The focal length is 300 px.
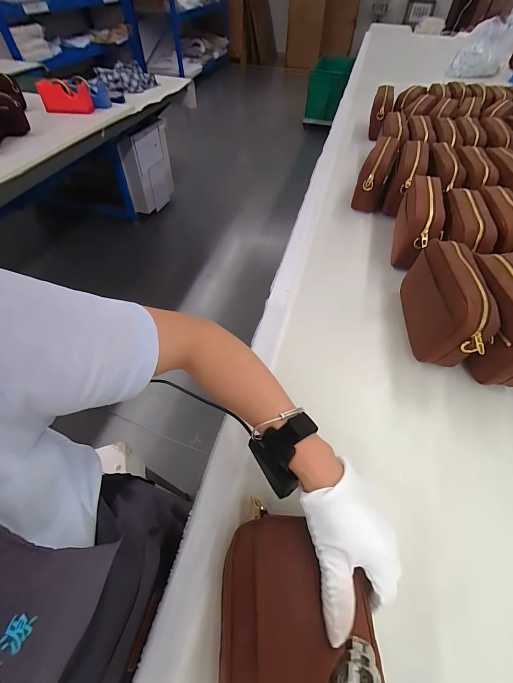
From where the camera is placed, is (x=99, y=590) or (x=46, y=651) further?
(x=99, y=590)

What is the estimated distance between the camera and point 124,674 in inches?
12.78

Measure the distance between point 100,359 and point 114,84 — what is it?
1.880 metres

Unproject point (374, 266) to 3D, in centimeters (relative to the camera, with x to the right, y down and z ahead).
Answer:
(25.7, -16.4, 65.0)

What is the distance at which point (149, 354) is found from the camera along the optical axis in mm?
270

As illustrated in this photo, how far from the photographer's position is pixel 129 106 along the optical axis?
1.346m

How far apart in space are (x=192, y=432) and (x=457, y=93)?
1480mm

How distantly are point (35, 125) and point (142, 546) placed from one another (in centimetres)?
185.0

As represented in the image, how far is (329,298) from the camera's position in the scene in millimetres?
653

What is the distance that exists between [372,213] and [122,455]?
803 mm

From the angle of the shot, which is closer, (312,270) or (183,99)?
(312,270)

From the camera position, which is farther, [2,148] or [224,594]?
[2,148]

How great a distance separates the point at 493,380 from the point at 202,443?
3.231 feet

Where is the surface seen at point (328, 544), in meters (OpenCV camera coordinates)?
(0.063, 0.179, 0.262)

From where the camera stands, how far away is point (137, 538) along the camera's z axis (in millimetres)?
356

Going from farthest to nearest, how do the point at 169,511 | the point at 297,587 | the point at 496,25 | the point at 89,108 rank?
the point at 496,25 → the point at 89,108 → the point at 169,511 → the point at 297,587

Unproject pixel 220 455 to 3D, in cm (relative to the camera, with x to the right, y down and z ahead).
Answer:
(-4.8, 15.2, 39.7)

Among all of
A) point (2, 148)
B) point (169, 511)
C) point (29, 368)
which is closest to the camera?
point (29, 368)

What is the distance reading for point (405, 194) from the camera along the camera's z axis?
65.8 centimetres

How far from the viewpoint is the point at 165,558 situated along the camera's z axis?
39.1 cm

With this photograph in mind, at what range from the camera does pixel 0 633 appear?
168 millimetres

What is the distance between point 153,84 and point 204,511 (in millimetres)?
2029

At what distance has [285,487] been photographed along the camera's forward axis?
326 millimetres
